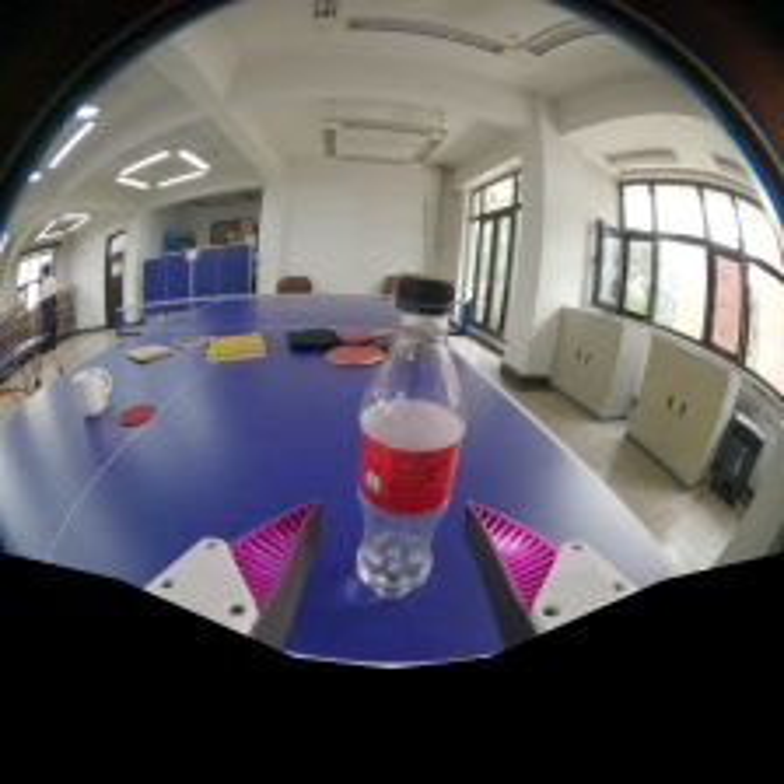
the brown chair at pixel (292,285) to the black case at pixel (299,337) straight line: 5169 mm
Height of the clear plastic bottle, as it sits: 238 mm
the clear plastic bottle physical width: 54 mm
